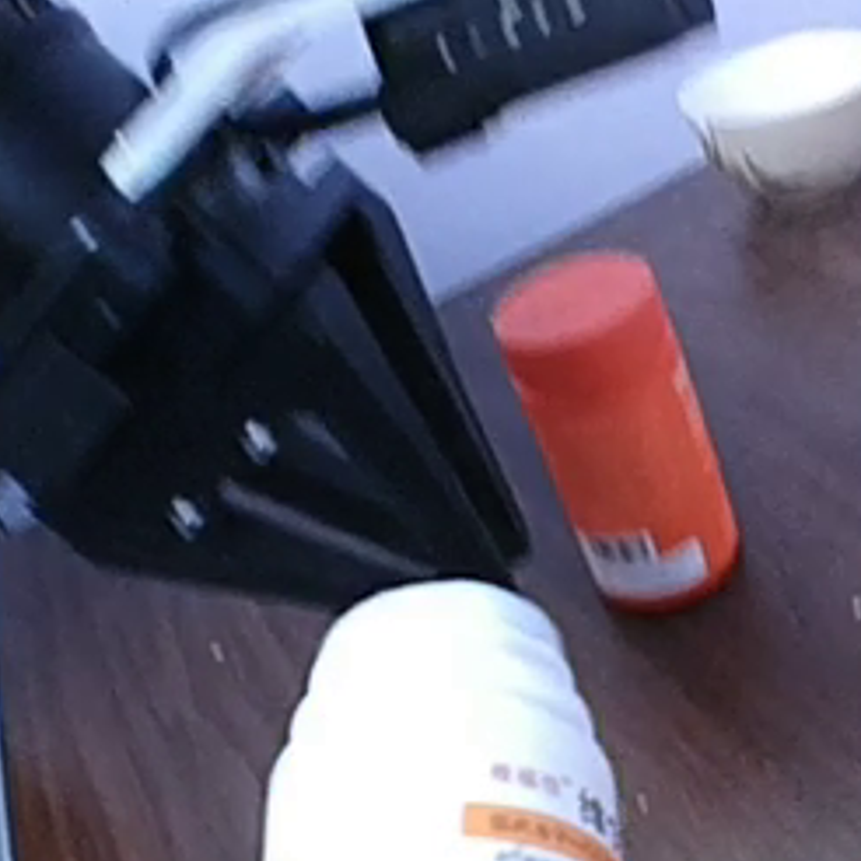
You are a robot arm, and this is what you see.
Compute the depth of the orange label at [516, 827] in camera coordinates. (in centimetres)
Roughly 8.8 centimetres

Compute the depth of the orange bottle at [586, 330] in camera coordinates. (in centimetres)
Roughly 33.7 centimetres

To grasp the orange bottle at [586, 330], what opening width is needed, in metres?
Roughly 0.050 metres

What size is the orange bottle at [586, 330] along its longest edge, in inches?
Roughly 4.7 inches

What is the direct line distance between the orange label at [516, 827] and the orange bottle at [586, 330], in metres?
Roughly 0.258 metres

